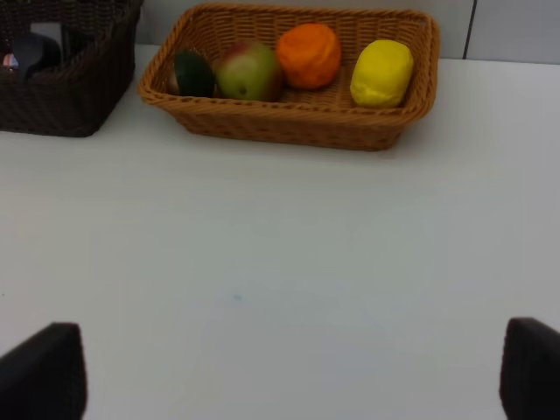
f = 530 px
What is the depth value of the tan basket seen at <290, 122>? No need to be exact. Approximately 0.52 metres
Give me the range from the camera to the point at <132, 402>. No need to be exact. Approximately 0.39 metres
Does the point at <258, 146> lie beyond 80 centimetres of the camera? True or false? False
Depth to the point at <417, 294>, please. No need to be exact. Approximately 0.43 metres
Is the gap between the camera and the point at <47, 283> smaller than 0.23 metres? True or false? False
